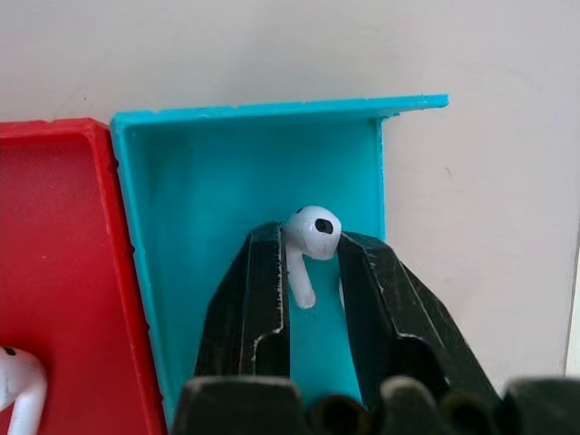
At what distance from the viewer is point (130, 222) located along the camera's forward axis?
81 millimetres

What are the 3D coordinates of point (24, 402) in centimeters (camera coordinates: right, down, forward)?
(-7.1, 5.1, 9.6)

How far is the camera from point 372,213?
12.7 centimetres

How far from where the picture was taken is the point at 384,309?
6.5cm

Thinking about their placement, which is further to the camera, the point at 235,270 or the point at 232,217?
the point at 232,217

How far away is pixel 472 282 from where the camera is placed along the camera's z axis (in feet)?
0.484

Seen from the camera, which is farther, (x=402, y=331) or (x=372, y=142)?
(x=372, y=142)

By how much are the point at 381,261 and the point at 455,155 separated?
0.079 meters

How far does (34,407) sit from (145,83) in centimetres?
9.5

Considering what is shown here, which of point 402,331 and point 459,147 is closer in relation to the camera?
point 402,331

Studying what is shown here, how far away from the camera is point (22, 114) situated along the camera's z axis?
9.2 centimetres

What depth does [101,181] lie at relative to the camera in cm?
7.9

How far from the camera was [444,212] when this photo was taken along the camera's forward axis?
0.137 meters

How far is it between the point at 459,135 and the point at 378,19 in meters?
0.051

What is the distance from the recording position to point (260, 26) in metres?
0.108

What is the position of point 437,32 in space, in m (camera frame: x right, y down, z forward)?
(0.052, -0.064, 0.123)

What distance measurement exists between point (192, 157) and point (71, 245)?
4.1cm

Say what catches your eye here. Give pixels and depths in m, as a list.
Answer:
- blue tray (227, 227): 0.108 m
